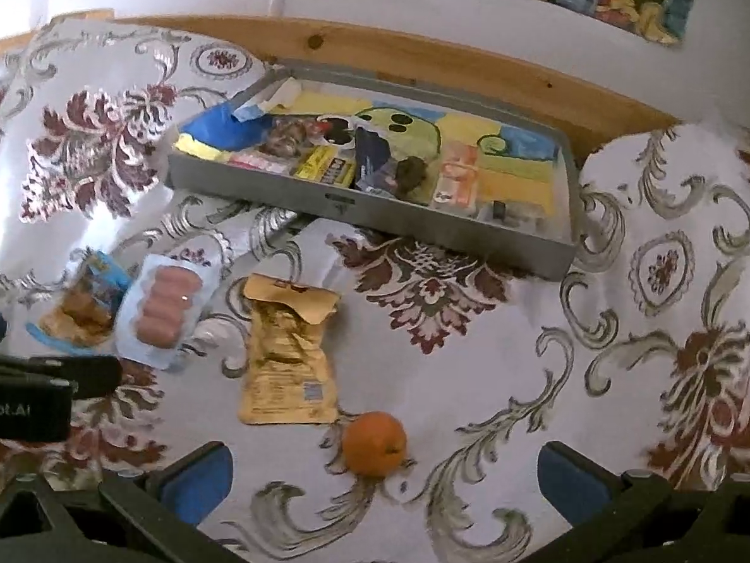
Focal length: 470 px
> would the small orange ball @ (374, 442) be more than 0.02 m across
yes
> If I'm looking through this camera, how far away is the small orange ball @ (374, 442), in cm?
25.1 cm
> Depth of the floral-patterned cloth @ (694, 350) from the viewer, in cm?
24.5 cm
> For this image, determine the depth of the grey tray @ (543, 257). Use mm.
339 mm
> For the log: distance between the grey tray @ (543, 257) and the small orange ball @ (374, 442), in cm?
19.1 cm
